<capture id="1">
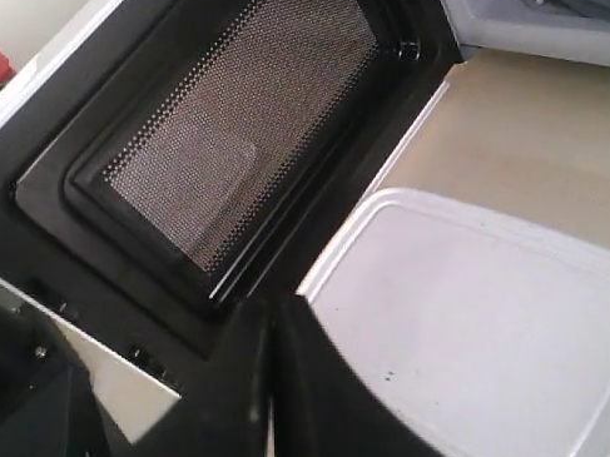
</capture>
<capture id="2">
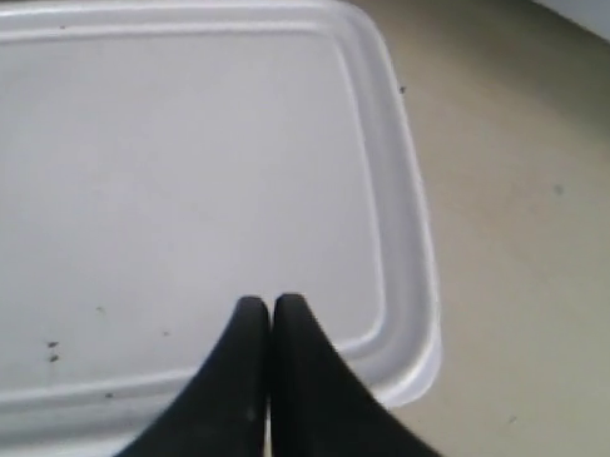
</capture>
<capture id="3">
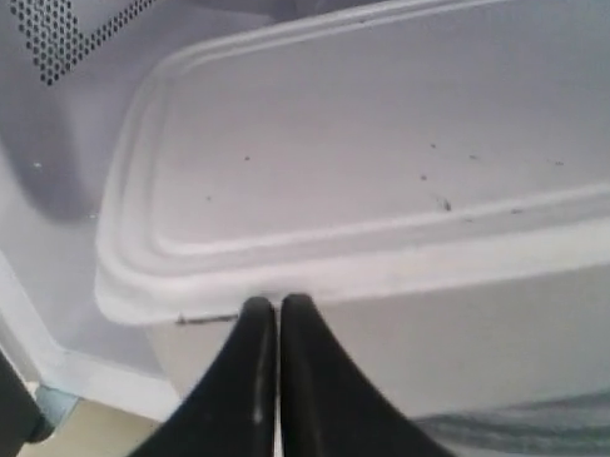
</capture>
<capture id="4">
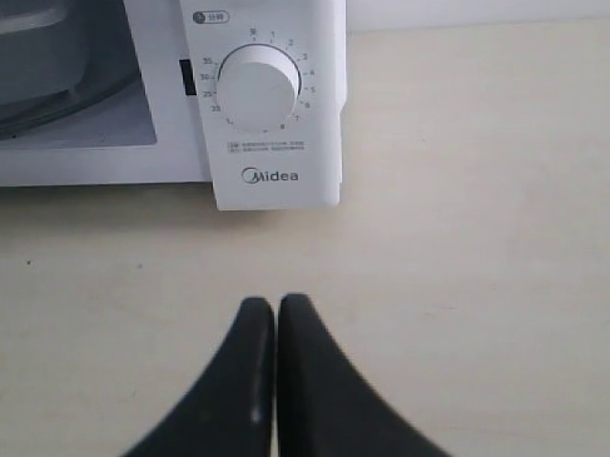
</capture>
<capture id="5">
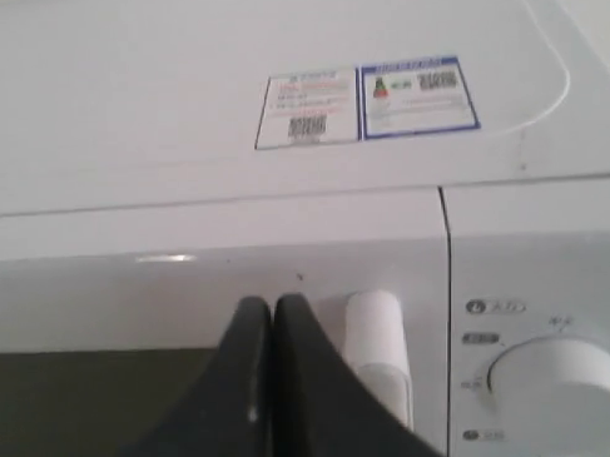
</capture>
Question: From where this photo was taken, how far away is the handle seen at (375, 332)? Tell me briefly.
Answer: Measured from the camera, the handle seen at (375, 332) is 8.3 inches away.

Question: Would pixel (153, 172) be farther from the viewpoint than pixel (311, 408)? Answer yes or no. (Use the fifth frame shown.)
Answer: Yes

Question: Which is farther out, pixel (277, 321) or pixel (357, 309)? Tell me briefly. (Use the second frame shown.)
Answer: Between pixel (277, 321) and pixel (357, 309), the one lying at greater depth is pixel (357, 309).

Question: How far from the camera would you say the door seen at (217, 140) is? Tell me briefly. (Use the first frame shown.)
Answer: The depth of the door seen at (217, 140) is 15.7 inches.

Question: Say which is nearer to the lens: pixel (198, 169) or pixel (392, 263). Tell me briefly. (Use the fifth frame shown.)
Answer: For pixel (198, 169) versus pixel (392, 263), closer to the camera is pixel (392, 263).

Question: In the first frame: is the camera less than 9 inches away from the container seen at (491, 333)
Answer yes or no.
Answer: No

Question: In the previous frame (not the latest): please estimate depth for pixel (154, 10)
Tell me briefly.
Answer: From the lens, pixel (154, 10) is about 12.9 inches away.

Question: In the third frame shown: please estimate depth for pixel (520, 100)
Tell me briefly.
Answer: Pixel (520, 100) is at a depth of 6.5 inches.

